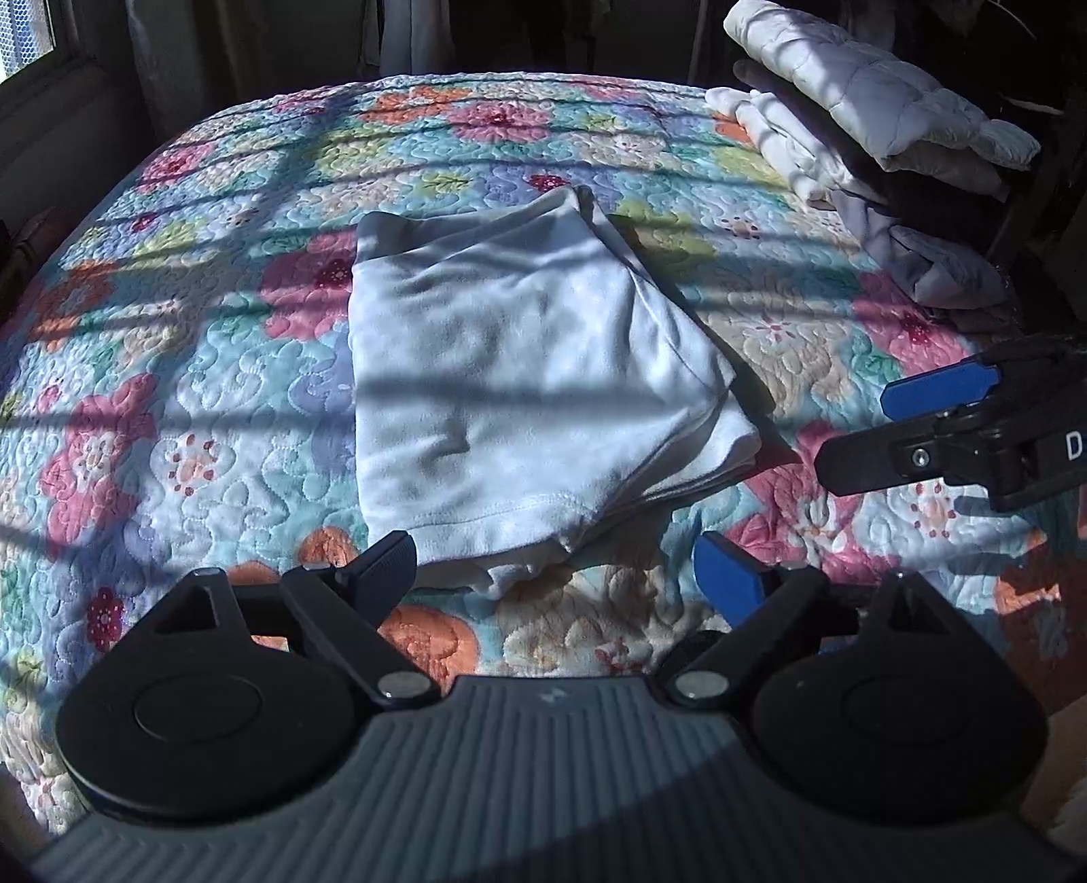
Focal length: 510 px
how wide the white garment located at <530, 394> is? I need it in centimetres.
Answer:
25.5 centimetres
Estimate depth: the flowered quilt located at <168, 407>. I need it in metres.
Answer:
Roughly 0.336 metres.
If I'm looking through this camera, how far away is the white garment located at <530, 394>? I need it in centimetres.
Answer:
About 32.7 centimetres from the camera.
